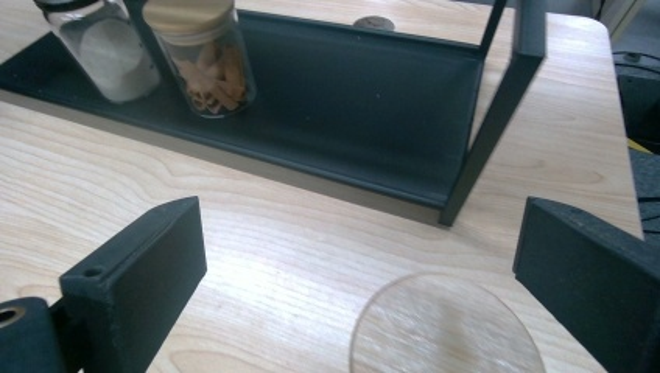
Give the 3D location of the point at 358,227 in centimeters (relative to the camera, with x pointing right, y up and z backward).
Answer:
(2.1, -3.0, -24.2)

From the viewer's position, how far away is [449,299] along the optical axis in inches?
5.02

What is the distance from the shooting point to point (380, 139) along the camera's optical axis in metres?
0.27

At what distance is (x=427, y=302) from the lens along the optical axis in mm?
127

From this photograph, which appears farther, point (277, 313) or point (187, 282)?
point (277, 313)

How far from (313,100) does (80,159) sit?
21.0cm

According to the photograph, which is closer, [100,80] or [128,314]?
[128,314]

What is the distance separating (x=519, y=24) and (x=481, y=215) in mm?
142

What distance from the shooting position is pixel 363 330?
122 millimetres

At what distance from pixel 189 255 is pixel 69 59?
397 mm

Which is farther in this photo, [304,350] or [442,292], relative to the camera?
[304,350]

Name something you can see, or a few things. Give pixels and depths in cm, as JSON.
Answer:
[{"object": "pale round wooden lid", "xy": [445, 327], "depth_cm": 12.2}]

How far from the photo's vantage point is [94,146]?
301 mm

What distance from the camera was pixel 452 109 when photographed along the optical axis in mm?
290

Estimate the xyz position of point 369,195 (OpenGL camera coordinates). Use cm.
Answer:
(3.0, -0.7, -25.7)

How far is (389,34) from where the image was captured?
344 millimetres

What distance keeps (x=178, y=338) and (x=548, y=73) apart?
0.38m

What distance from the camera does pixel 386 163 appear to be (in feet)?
0.85
